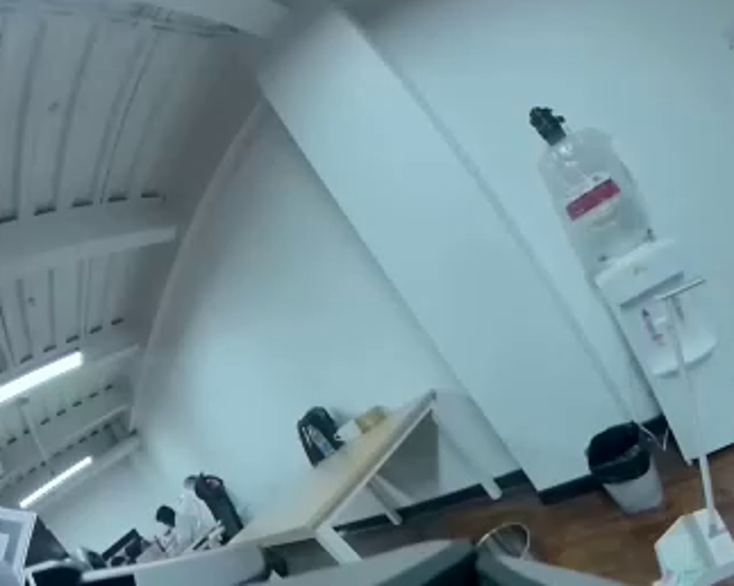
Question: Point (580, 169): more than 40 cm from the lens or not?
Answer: yes

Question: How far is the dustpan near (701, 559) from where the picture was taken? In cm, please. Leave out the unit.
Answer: 48

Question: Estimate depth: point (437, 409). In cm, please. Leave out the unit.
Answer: 176

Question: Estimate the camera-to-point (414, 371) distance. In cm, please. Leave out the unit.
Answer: 185

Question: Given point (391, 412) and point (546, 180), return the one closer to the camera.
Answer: point (546, 180)

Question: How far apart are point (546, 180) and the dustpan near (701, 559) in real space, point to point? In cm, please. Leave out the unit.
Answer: 140

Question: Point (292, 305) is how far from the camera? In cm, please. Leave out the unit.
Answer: 229

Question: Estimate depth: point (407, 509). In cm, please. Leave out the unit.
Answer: 216

